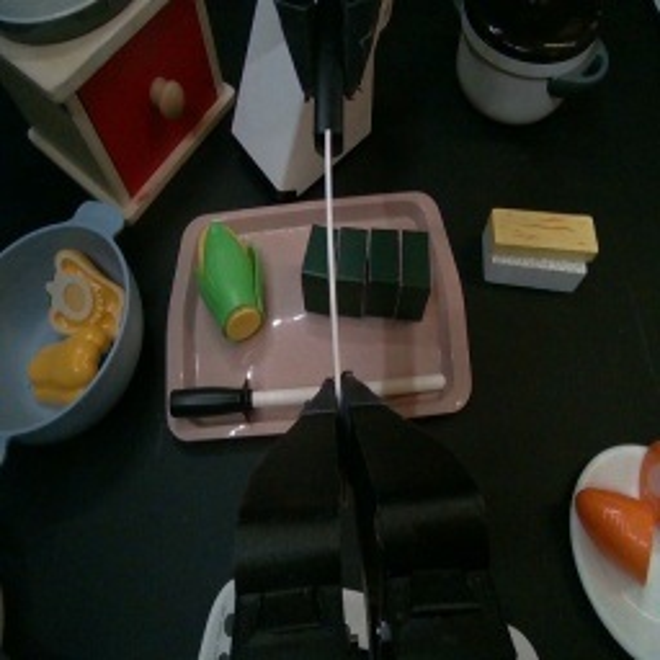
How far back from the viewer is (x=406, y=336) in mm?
287

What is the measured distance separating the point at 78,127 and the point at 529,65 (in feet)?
1.080

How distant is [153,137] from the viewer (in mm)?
325

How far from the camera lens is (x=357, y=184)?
338 millimetres

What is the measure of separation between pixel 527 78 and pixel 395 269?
16.8 cm

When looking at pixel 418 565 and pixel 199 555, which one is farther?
pixel 199 555

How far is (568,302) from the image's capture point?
29.3 centimetres

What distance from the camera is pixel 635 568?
0.218m

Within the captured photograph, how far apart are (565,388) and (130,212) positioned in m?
0.343

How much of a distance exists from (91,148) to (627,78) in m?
0.462

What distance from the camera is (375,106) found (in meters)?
0.369

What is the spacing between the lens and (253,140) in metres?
0.322

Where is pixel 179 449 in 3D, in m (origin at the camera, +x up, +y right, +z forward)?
(-0.058, -0.101, 0.267)

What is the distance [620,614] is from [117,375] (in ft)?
1.015

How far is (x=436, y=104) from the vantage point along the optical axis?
36.8 centimetres

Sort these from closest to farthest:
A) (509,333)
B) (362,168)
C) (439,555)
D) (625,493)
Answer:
(439,555), (625,493), (509,333), (362,168)

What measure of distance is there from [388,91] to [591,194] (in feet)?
0.614

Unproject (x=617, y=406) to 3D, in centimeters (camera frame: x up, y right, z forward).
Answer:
(-3.6, 18.9, 26.5)

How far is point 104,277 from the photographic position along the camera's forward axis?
28.3 centimetres

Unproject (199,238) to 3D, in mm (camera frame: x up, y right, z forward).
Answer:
(52, -95, 293)

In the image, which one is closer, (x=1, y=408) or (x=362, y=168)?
(x=1, y=408)

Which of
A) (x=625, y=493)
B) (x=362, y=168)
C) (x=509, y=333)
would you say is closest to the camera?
(x=625, y=493)

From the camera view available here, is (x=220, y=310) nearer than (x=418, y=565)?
No
